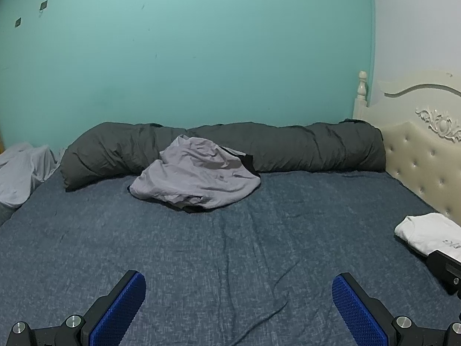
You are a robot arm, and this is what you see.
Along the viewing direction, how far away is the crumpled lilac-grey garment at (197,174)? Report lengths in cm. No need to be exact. 87 cm
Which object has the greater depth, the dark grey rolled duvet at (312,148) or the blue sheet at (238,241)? the dark grey rolled duvet
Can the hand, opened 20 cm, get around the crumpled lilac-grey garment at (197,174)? no
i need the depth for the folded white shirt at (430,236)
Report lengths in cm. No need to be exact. 56 cm
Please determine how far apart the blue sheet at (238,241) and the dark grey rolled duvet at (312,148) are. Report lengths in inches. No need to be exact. 28 in
